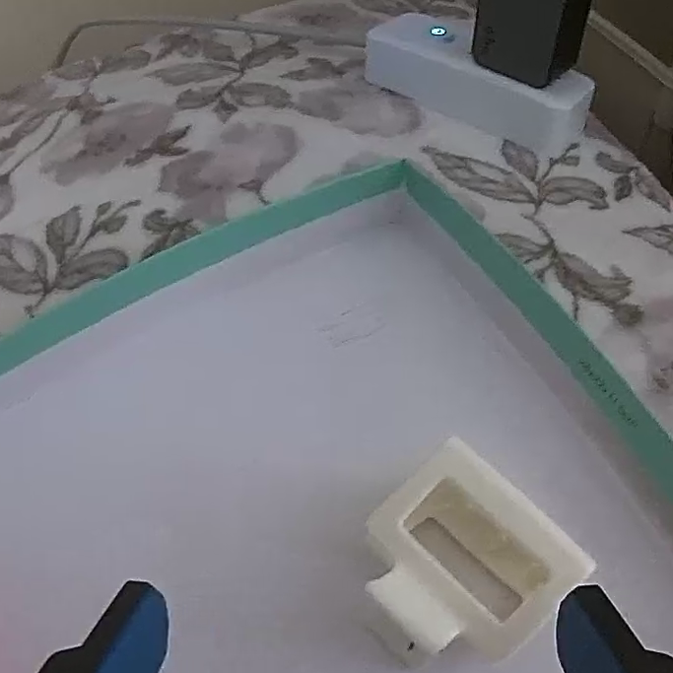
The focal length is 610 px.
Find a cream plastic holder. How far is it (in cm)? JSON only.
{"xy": [480, 564], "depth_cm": 14.6}
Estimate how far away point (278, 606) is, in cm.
16.6
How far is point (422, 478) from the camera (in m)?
0.152
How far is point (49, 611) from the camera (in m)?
0.165
